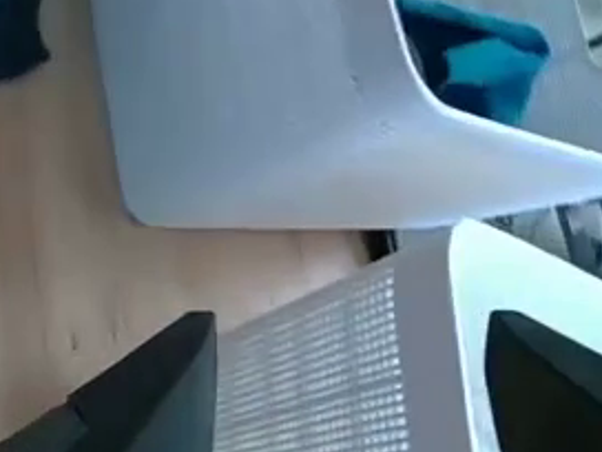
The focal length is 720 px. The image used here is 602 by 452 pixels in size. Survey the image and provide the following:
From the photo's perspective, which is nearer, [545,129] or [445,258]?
[445,258]

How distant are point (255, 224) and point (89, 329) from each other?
13.5 centimetres

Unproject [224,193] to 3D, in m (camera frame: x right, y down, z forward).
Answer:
(-0.040, -0.017, 0.373)

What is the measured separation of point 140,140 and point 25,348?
0.433ft

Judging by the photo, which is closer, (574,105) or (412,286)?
(412,286)

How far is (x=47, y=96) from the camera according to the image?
401 mm

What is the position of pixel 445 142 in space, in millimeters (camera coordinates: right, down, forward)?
(61, -35, 307)

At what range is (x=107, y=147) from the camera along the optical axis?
1.397 feet

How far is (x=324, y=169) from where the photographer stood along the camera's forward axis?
333 millimetres

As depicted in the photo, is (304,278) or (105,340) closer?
(105,340)

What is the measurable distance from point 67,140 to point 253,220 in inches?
4.74

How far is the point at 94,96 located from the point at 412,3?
0.778ft

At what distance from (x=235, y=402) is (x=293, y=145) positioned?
0.378 feet

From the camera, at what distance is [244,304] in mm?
482

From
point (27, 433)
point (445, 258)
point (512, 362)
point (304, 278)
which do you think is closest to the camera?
point (27, 433)

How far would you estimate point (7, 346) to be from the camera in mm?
340

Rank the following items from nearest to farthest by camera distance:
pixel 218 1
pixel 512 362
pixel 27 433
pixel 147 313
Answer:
pixel 27 433, pixel 512 362, pixel 218 1, pixel 147 313

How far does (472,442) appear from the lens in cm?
22.0

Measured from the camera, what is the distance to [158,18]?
389mm

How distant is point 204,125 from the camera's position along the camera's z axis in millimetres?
364

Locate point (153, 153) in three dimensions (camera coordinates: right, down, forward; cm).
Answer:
(-8.3, -4.0, 39.9)

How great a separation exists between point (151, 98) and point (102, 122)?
1.88 inches

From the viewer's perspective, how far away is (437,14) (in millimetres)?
515
